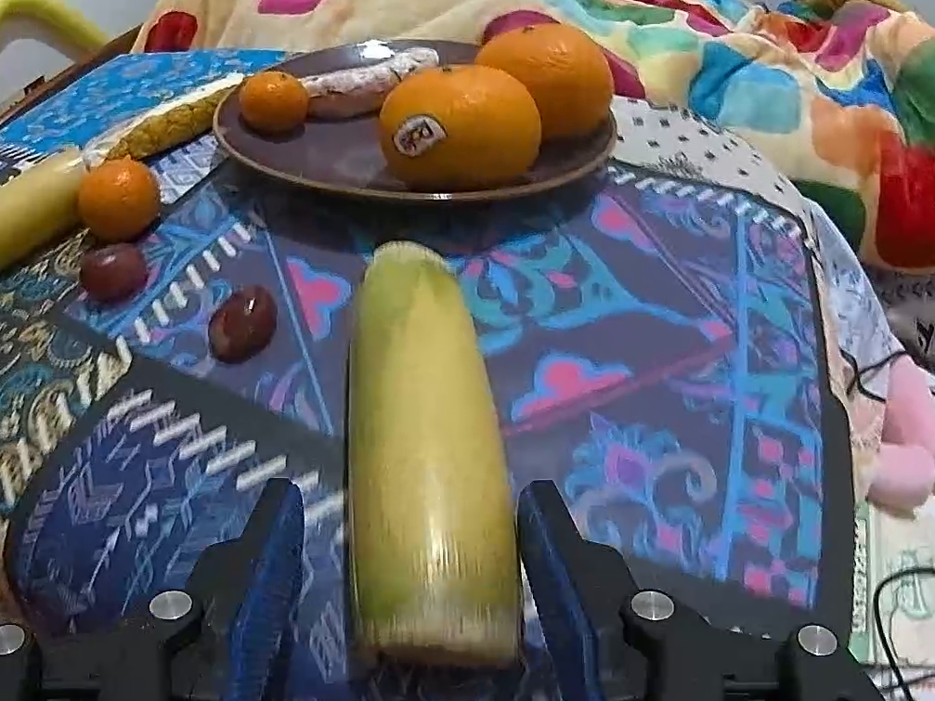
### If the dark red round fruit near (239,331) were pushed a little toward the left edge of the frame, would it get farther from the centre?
yes

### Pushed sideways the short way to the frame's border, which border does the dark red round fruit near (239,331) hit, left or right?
left

